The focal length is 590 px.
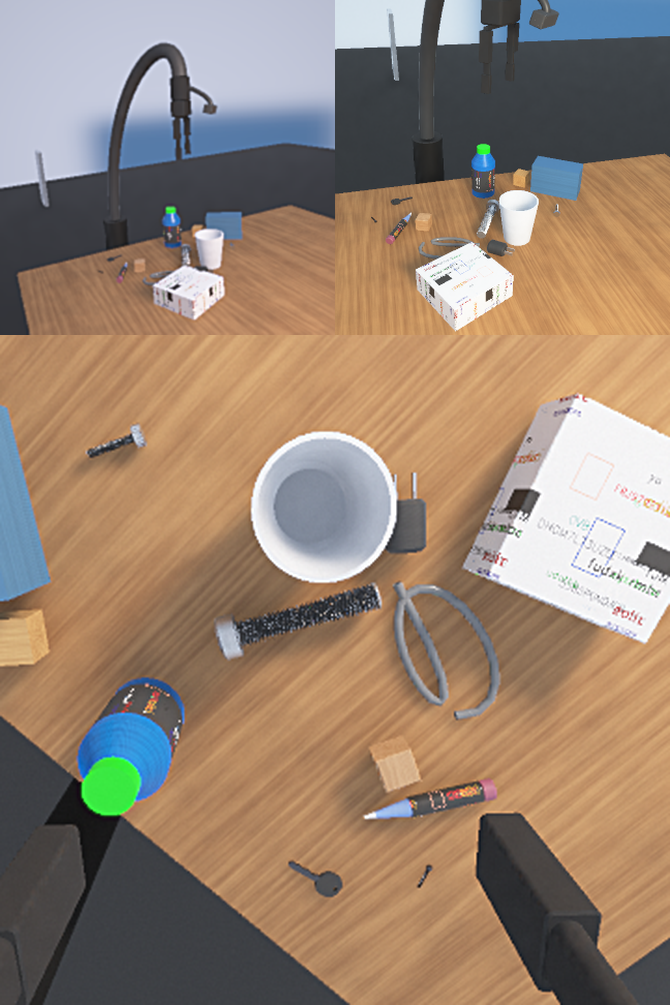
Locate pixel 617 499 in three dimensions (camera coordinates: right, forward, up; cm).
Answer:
(17.3, 38.6, 10.6)

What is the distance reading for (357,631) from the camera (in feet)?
1.435

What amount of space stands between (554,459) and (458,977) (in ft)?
1.439

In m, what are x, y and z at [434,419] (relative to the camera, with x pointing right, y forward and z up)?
(0.065, 0.403, 0.167)

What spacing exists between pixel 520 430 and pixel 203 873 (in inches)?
16.11

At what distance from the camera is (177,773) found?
0.450m

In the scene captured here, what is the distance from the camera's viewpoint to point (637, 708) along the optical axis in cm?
48.6

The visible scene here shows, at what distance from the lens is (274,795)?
0.467 m

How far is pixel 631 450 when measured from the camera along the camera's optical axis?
0.378 meters

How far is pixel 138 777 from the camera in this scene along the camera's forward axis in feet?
1.073

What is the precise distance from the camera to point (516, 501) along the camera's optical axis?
0.389 meters

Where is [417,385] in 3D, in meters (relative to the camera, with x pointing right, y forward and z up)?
(0.053, 0.395, 0.187)

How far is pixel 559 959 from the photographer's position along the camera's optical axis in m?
0.101

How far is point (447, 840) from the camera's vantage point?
1.636 feet
